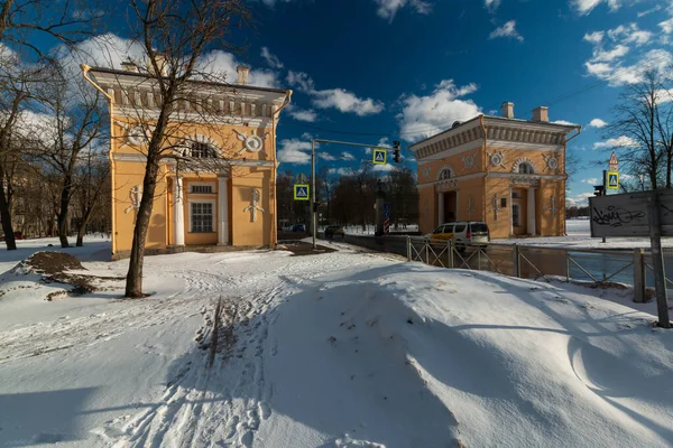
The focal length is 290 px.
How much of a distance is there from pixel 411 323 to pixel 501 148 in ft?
82.2

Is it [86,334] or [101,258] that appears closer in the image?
[86,334]

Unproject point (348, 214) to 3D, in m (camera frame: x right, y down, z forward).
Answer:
(2.18, -1.76, 54.44)

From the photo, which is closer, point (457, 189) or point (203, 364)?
point (203, 364)

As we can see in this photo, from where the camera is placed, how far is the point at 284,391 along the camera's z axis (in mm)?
3076

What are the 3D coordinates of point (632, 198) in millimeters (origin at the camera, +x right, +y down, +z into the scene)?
(4064, -347, 4051)

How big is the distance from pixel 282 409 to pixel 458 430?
1.54 metres

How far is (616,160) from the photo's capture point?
798 inches

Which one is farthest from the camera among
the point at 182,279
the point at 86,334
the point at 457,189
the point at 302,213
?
the point at 302,213

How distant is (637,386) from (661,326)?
1505 millimetres

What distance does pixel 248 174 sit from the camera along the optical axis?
54.9 feet

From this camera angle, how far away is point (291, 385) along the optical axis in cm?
317

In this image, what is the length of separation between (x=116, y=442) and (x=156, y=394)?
0.69m

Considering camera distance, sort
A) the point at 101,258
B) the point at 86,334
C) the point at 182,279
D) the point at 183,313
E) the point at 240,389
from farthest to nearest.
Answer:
the point at 101,258
the point at 182,279
the point at 183,313
the point at 86,334
the point at 240,389

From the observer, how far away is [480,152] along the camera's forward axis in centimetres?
2377

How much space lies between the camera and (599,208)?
4430 millimetres

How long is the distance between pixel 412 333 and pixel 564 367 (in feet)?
4.63

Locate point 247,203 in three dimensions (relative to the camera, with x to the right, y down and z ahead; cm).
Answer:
(-512, -119, 1691)

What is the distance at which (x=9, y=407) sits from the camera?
278 centimetres

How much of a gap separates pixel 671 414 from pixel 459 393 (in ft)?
5.12

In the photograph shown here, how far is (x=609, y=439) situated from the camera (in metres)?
2.09

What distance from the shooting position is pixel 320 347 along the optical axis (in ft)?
12.8

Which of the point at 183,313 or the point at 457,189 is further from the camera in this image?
the point at 457,189
